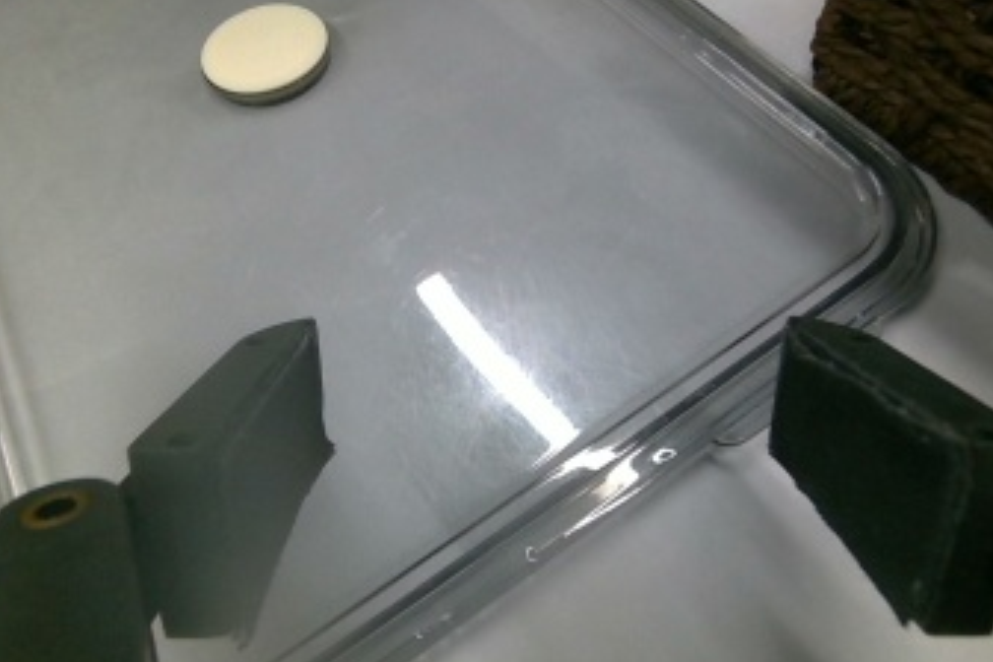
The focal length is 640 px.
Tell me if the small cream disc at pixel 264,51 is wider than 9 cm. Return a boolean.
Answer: false
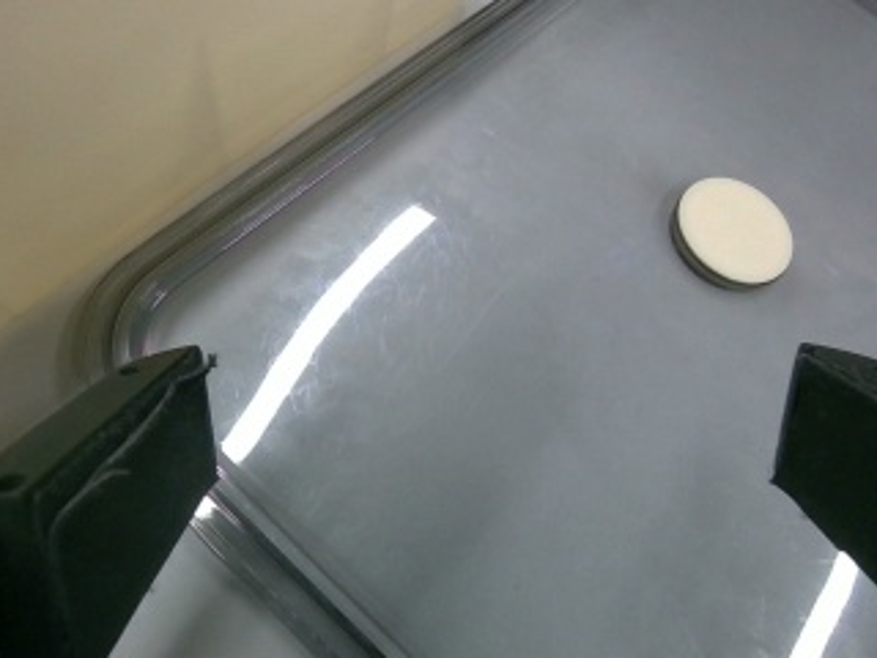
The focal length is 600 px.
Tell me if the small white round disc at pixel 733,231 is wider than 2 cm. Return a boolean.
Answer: true
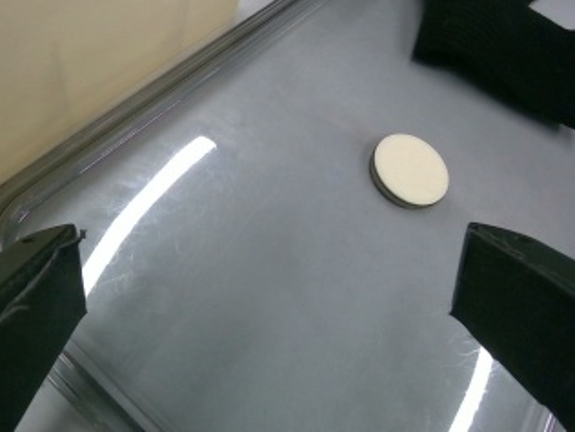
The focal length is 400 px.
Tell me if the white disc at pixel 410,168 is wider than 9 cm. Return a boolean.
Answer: false
